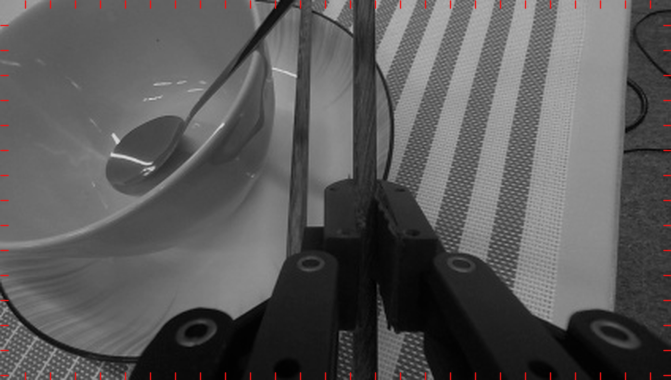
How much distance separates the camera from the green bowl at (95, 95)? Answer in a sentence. I'd estimate 16.4cm.
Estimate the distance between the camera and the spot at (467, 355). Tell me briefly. Somewhere near 5.4cm.
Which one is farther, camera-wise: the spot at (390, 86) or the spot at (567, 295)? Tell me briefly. Farther: the spot at (390, 86)
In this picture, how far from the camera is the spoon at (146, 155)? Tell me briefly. Maybe 16.0cm.
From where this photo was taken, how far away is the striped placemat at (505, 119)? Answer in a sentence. That's 16.8cm.
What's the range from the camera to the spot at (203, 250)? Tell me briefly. Roughly 15.2cm.
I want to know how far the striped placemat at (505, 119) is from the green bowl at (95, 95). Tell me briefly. Close to 19.9cm.
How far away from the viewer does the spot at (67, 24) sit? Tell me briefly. Estimated at 14.7cm.
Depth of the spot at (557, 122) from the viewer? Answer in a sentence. It's 16.3cm away.
